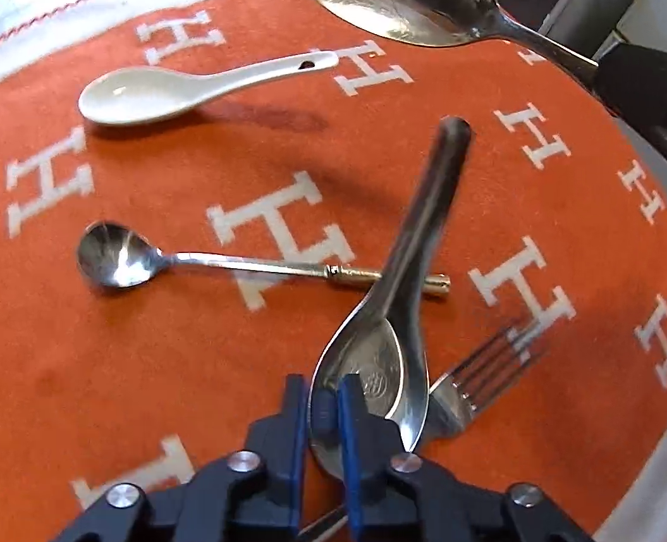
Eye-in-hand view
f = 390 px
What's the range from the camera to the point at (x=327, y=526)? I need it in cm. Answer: Depth: 11.1 centimeters.
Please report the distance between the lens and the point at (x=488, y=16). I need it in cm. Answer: Depth: 8.7 centimeters.
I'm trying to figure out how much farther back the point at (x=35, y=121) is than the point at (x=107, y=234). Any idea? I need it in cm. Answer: The point at (x=35, y=121) sits 2.3 centimeters further back.
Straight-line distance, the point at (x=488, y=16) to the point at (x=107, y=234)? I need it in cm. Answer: Straight line: 14.6 centimeters.
